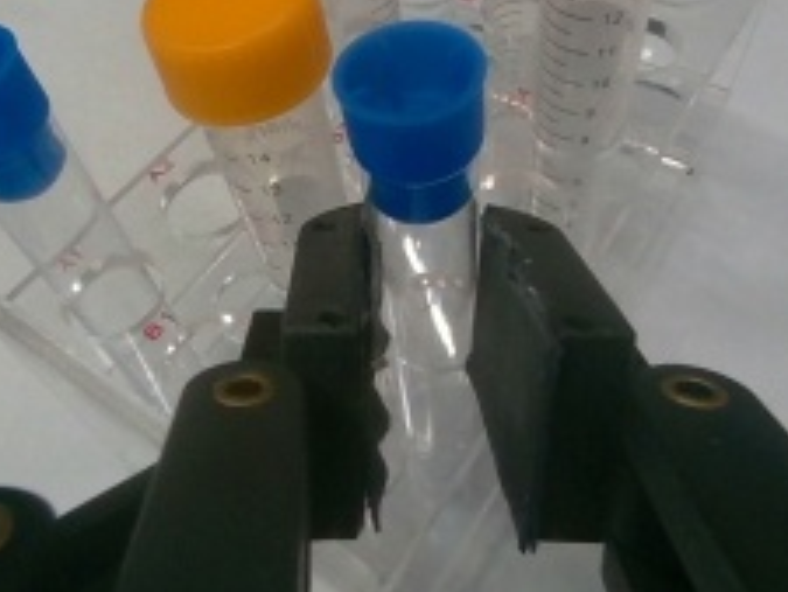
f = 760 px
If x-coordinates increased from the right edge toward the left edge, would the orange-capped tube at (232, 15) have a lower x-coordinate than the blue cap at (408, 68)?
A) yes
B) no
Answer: B
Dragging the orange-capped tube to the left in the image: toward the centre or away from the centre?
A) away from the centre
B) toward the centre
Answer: A
